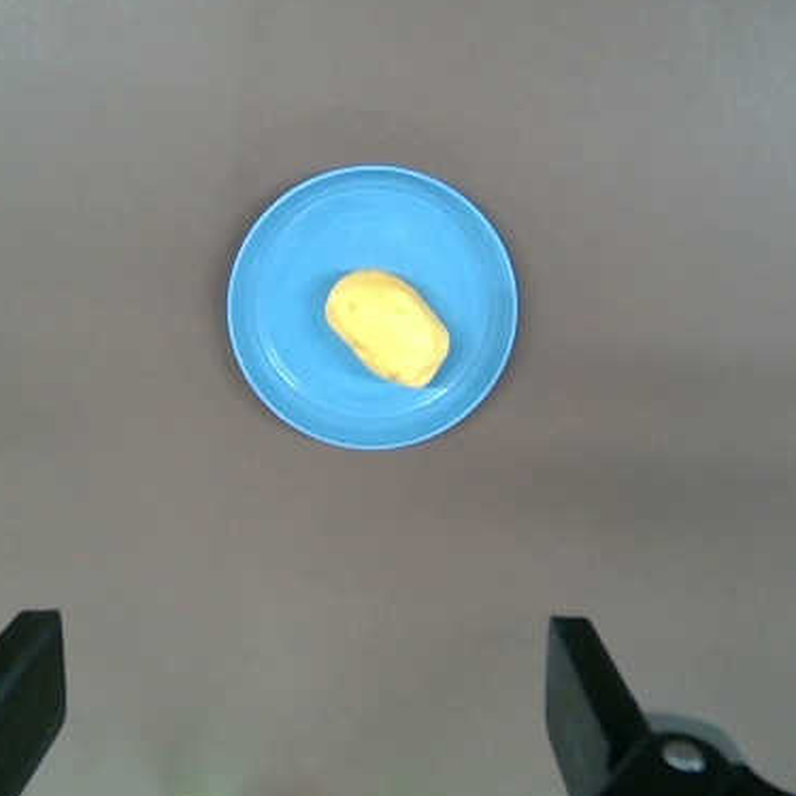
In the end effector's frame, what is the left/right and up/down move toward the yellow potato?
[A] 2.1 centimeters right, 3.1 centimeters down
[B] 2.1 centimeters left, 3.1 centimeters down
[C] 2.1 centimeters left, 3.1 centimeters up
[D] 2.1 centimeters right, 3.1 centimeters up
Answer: D
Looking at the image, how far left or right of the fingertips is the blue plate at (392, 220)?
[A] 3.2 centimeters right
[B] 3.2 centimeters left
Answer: A
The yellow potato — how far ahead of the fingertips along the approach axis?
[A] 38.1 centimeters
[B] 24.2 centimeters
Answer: A
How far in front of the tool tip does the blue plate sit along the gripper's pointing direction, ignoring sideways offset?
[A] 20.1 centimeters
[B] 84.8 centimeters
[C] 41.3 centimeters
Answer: C
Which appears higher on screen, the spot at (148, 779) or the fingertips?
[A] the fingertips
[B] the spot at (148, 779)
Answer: A
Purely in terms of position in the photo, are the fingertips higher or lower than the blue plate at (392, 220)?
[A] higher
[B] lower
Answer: B
